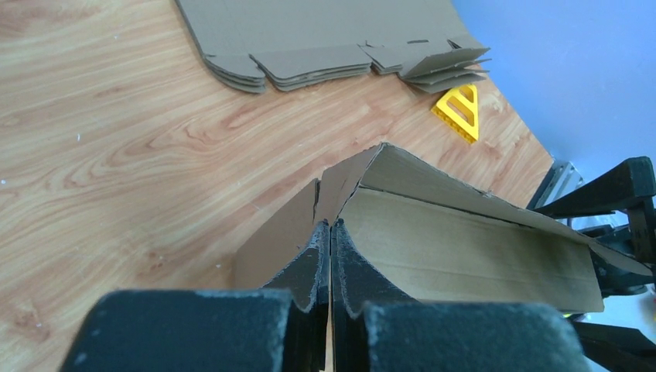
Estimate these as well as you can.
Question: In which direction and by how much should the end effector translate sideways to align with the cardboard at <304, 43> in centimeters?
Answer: left: 4.2

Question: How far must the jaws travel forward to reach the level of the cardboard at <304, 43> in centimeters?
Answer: 37.4

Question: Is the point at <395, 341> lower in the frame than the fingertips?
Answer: yes

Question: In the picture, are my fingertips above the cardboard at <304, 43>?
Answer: no

